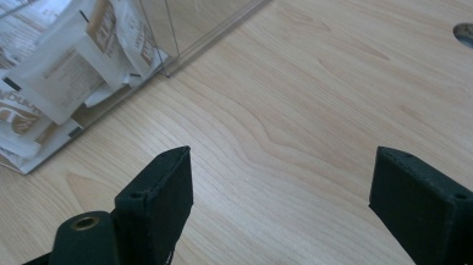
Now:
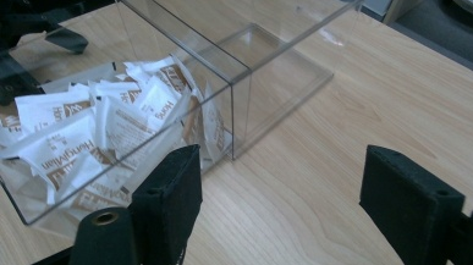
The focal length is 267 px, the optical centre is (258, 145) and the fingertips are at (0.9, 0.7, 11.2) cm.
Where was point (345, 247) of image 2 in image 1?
[291, 148]
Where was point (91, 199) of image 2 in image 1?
out of view
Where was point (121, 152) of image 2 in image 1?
[13, 52]
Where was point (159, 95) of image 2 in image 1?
[64, 0]
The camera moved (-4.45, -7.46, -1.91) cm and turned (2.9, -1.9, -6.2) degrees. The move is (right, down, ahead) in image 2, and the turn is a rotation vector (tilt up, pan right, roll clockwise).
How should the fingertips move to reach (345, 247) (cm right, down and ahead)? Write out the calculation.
Match in image 1: (291, 148)
Lens distortion: small
Corrected for the turn = (291, 148) rotated by (-2.9, 1.9, 6.2) degrees = (299, 166)
Shift in y = 166 − 247 = -81 px
Pixels from centre = 166 − 145 = 21 px
Depth = (focal length × move down − pixels from centre × move ahead) ÷ shift = (267 × (-7.46) − 21 × (-1.91)) ÷ (-81) = (-1991.82 − (-40.11)) ÷ (-81) = -1951.71 ÷ (-81) = 24.1 cm
Right of the camera = (x − centre x) × depth ÷ focal length = (345 − 258) × 24.1 ÷ 267 = 7.9 cm
Down from the camera = (y − centre y) × depth ÷ focal length = (247 − 145) × 24.1 ÷ 267 = 9.2 cm
From the fingertips = (right, down, depth) − fingertips = (7.9, 9.2, 24.1) − (0.9, 0.7, 11.2) = (7.0, 8.5, 12.9) cm
Between the fingers? no
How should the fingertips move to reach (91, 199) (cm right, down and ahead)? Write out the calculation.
Match in image 1: out of view, so can't triangulate
Estimated depth ≈ 16.2 cm
Right of the camera ≈ -10.3 cm
Down from the camera ≈ 3.4 cm
From the fingertips = (right, down, depth) − fingertips = (-10.3, 3.4, 16.2) − (0.9, 0.7, 11.2) = (-11.2, 2.7, 5.0) cm
Between the fingers? no
